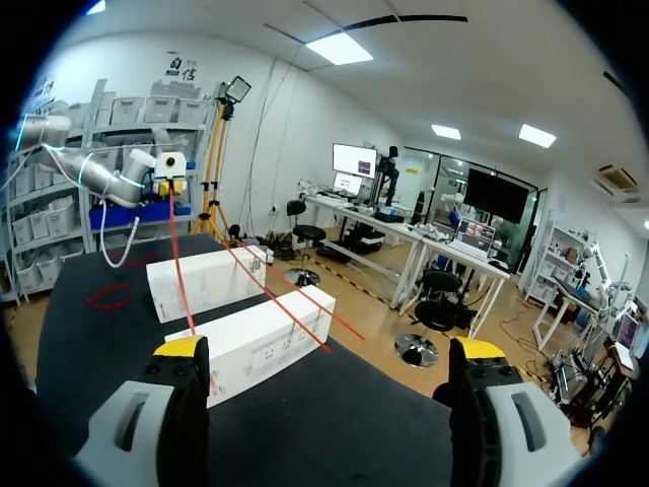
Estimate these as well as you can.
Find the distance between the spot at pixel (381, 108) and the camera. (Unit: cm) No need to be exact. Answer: Around 353 cm.
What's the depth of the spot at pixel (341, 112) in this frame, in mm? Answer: About 3300 mm.
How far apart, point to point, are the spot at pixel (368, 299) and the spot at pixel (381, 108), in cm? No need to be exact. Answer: About 367 cm, straight-line.
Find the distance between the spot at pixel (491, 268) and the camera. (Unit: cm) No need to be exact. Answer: 129 cm.
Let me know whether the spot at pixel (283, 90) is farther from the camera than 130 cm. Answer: Yes.
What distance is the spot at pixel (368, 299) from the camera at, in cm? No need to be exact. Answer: Roughly 206 cm from the viewpoint.
